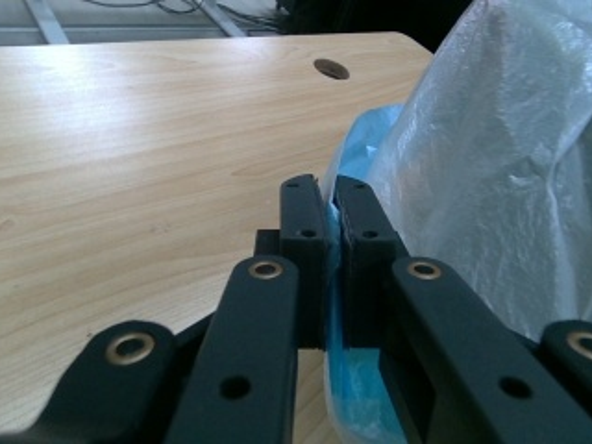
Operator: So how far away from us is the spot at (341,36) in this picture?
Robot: 0.593 meters
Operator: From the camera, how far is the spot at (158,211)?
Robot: 0.278 meters
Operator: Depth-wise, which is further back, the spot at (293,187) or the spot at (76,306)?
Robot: the spot at (76,306)
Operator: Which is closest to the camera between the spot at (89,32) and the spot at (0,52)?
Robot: the spot at (0,52)
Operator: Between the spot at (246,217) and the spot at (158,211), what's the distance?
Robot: 0.063 meters
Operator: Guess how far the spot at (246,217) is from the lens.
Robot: 0.298 meters
